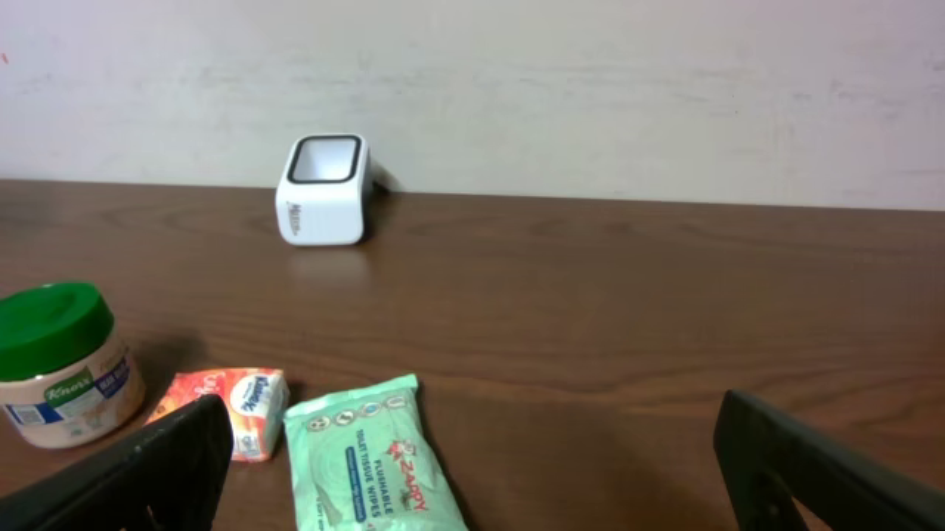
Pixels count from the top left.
Input: Is the gap between the gripper fingertips and the small orange tissue pack larger than 60 cm, measured in a straight line?
1) No
2) Yes
Output: 1
Input: Along the horizontal axis of the image, is the green-lidded jar left or right of the small orange tissue pack?
1) right
2) left
Output: 2
Input: If the robot picked up the small orange tissue pack and carried it to the white barcode scanner, would that object end up farther from the camera or closer to it than where it started?
1) farther
2) closer
Output: 1
Input: Depth check: is the white barcode scanner closer to or farther from the camera than the green-lidded jar is? Select closer or farther.
1) farther
2) closer
Output: 1
